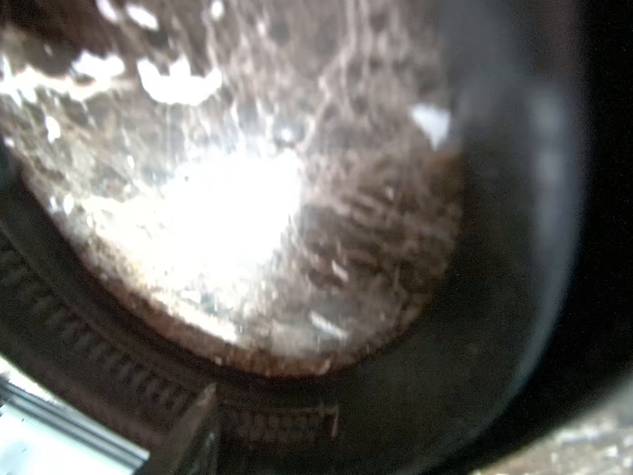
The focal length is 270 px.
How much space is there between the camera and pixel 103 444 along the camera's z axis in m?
0.212

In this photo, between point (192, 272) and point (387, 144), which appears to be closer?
point (387, 144)

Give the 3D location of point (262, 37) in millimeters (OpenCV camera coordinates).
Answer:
(-11, -39, 56)

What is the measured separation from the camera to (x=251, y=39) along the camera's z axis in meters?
0.056

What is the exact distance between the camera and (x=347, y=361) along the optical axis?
95 millimetres

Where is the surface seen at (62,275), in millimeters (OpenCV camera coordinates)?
(-100, 14, 96)

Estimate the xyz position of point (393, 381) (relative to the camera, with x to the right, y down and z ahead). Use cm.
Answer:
(2.3, 4.1, 8.2)

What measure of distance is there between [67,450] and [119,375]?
267 millimetres

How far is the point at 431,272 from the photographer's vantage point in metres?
0.073

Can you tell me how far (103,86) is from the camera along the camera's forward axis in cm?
6.7

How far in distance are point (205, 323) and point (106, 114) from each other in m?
0.074

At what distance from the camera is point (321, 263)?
7.9 cm

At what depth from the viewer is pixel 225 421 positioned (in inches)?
3.86

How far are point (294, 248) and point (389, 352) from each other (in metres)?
0.044

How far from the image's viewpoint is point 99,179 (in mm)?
81

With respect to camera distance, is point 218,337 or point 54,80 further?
point 218,337

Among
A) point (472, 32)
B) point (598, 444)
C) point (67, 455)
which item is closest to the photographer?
point (472, 32)

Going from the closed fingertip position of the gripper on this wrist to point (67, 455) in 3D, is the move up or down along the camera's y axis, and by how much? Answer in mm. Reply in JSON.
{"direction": "down", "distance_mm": 157}

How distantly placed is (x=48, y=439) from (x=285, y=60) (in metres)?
0.393

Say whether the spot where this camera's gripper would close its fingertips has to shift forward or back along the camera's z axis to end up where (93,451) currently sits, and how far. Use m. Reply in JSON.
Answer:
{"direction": "forward", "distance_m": 0.132}

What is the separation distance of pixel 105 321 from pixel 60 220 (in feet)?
0.132

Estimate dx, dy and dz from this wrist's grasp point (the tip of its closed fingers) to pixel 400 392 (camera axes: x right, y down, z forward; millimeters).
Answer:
(31, -10, -15)

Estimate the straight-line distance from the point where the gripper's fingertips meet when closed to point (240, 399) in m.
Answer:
0.027

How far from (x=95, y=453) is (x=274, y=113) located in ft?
1.092

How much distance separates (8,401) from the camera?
0.218 metres

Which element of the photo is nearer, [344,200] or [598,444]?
[344,200]

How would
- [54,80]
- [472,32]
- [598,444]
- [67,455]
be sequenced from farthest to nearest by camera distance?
[67,455]
[598,444]
[54,80]
[472,32]
